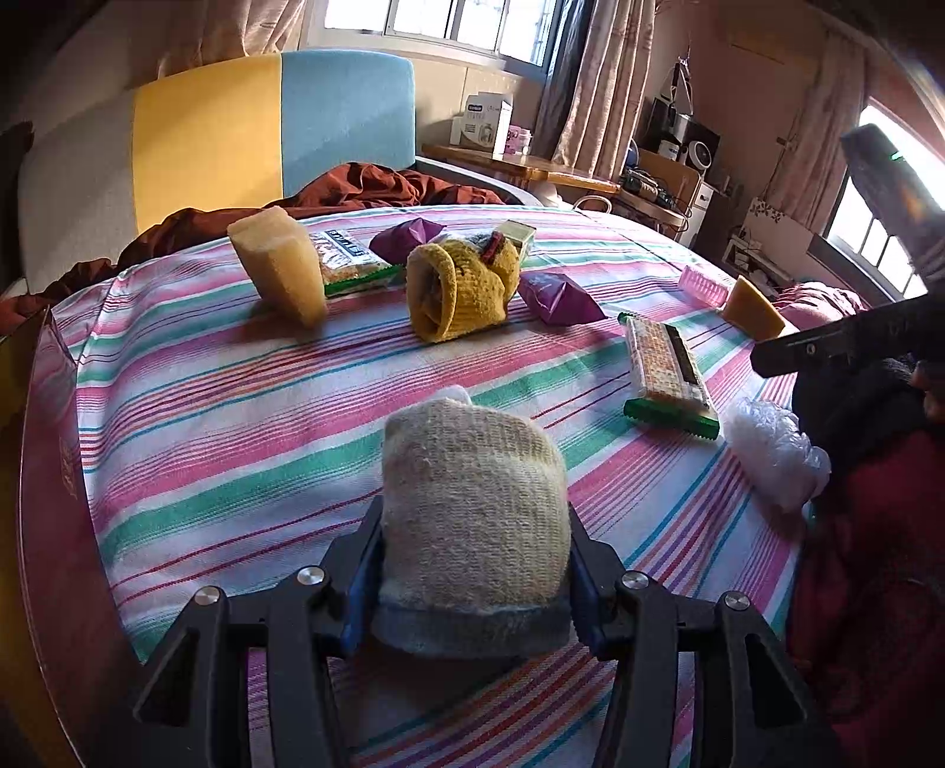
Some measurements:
the rolled cream sock at x=473, y=520 to the striped bedspread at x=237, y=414 straight line (cm)	12.6
width of the yellow sock at x=461, y=290 (cm)	6.6
the striped bedspread camera distance (cm)	14.4
